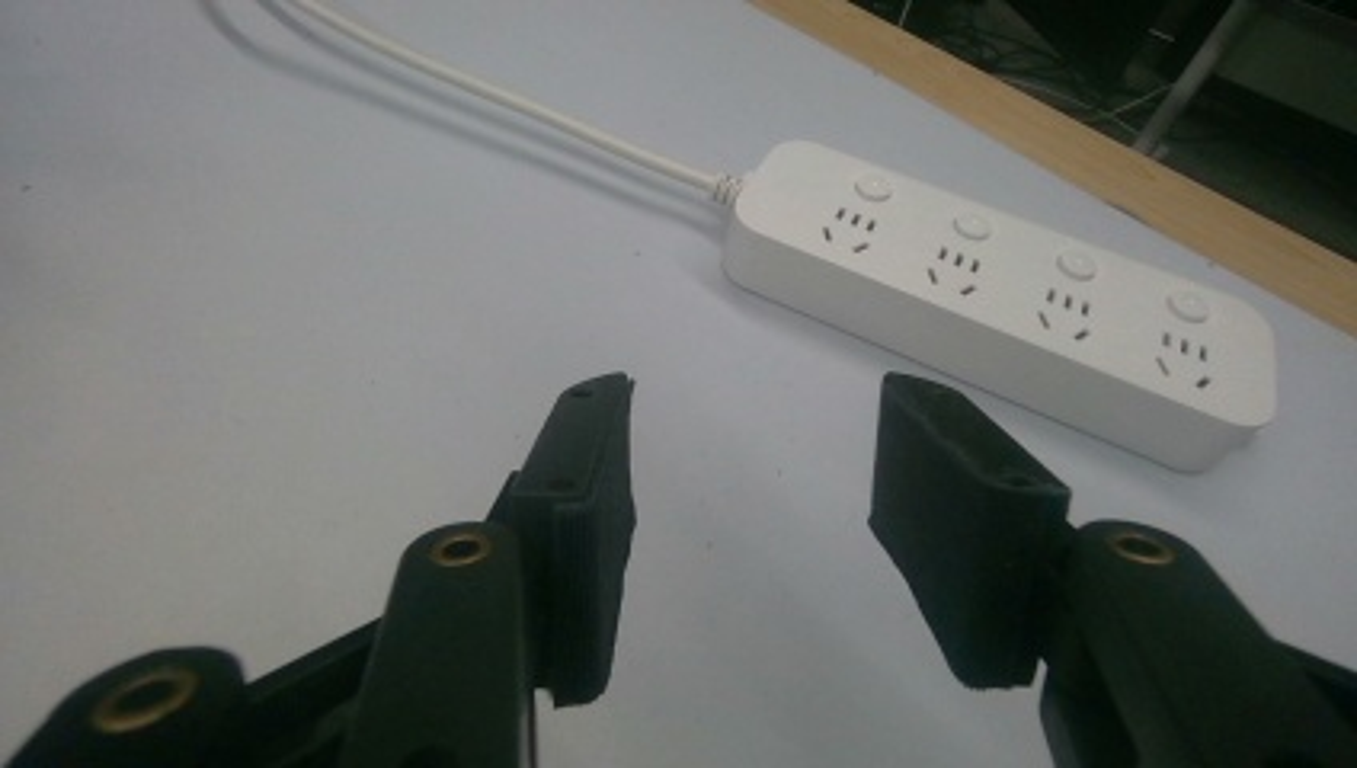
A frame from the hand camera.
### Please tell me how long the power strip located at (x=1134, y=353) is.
19.5 cm.

